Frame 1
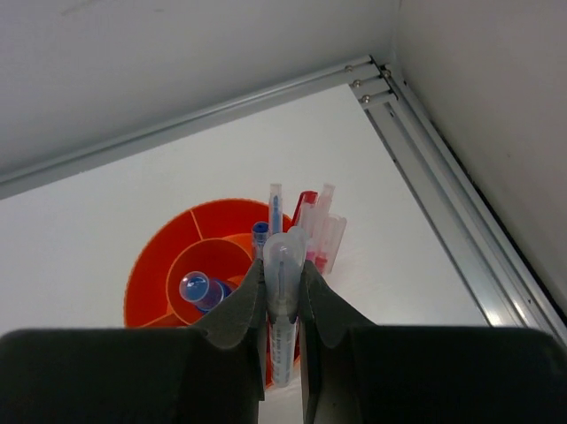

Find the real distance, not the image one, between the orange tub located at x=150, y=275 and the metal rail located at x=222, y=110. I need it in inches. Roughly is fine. 11
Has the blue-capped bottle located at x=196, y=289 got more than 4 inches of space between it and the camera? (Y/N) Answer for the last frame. Y.
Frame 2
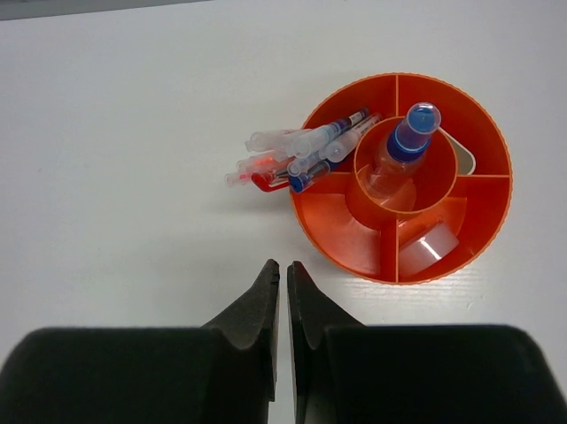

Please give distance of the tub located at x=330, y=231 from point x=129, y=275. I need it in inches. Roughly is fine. 8
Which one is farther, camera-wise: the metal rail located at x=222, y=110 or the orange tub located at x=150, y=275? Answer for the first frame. metal rail
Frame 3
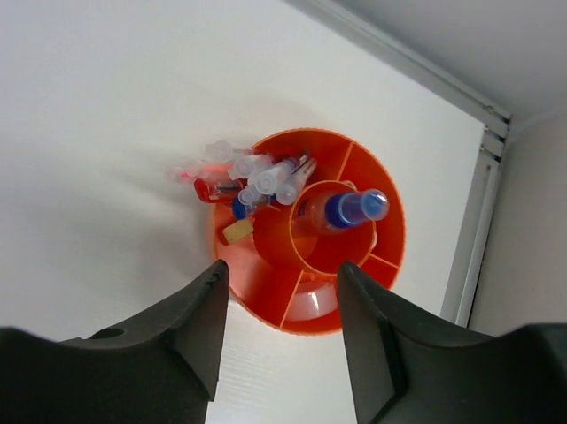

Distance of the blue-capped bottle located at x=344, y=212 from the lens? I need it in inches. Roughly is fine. 8
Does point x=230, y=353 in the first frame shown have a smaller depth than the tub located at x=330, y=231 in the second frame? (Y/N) Y.
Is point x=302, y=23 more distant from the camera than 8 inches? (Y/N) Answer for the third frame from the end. Y.
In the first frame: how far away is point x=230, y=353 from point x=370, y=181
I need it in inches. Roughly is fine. 14
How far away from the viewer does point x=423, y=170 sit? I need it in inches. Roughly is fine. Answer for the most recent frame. 16
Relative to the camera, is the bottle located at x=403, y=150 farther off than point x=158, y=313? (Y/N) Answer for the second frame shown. N.
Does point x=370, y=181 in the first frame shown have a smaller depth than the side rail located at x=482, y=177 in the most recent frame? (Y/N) Y.
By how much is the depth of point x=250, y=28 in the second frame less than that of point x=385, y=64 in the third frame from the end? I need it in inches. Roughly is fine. 5
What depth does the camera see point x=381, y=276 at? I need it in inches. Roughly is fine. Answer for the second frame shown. 11
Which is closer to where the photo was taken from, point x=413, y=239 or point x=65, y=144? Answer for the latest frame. point x=65, y=144
